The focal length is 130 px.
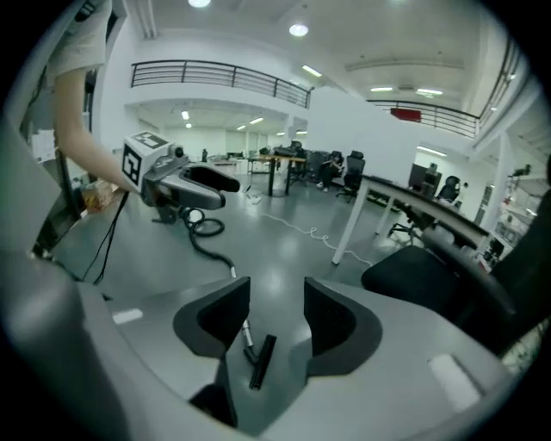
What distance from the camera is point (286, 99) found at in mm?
3734

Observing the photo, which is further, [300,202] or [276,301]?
[300,202]

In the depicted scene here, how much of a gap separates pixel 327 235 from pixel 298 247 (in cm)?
42.9

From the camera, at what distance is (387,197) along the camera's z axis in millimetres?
2532

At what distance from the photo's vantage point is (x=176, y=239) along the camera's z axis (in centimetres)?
108.7

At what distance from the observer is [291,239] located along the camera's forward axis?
123.1 centimetres

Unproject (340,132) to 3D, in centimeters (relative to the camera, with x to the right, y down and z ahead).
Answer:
(195.8, -254.3, 329.0)

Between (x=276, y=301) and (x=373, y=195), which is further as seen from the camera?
(x=373, y=195)

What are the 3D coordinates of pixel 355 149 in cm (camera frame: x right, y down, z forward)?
(222.8, -188.1, 308.4)

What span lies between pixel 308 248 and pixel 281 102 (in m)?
4.810

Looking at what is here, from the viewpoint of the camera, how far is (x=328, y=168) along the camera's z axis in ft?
10.408

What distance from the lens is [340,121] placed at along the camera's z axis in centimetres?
317.1

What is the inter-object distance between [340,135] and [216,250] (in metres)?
4.320

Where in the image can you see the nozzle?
(262,361)

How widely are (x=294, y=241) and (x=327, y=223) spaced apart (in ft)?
2.103

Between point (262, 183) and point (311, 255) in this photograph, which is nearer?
point (311, 255)

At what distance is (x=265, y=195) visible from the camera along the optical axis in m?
2.323

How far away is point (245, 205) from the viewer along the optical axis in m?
1.871
